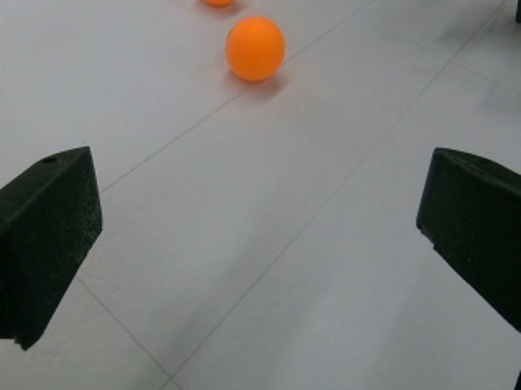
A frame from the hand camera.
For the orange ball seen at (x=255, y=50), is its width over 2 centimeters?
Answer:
Yep.
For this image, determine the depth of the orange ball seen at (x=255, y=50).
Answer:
Roughly 0.223 meters.
